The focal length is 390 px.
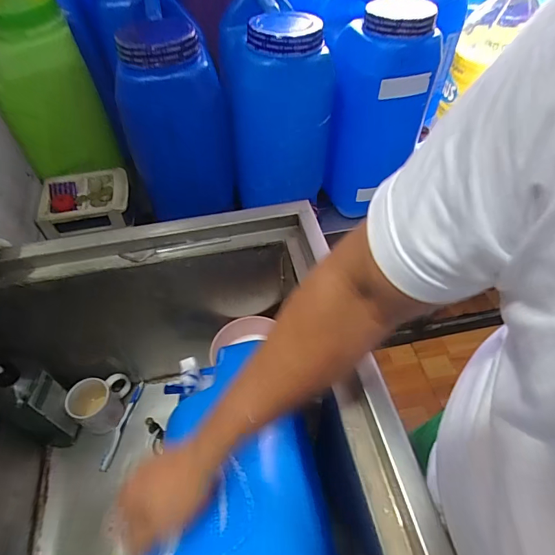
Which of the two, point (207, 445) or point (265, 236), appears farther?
point (265, 236)

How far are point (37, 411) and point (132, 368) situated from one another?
0.676ft

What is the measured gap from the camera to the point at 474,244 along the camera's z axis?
0.222m

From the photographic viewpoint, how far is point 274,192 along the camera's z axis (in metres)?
0.828

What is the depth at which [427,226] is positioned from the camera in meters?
0.250

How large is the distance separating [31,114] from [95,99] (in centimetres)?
12.1

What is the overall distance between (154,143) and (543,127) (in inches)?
24.56

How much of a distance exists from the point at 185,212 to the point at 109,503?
0.564m

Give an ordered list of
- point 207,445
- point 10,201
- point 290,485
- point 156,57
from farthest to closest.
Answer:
point 10,201
point 156,57
point 290,485
point 207,445

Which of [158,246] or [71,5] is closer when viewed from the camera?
[158,246]

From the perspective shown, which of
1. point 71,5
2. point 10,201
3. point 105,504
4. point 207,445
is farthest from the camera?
point 71,5

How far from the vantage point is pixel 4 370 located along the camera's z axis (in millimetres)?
618

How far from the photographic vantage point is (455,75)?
2.975ft

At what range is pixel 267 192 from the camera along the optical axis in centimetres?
82.3

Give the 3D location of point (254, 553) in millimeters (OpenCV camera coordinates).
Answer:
(-20, 239, 338)

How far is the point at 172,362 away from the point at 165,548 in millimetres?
546

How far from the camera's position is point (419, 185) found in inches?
10.19

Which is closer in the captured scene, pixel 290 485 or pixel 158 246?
pixel 290 485

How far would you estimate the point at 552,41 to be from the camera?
6.73 inches

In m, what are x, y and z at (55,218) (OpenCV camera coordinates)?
(-0.414, -0.109, 0.729)

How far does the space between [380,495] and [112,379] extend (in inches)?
22.80

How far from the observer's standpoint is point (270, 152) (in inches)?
29.32

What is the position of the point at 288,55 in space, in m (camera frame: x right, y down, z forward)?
(0.017, -0.340, 0.599)
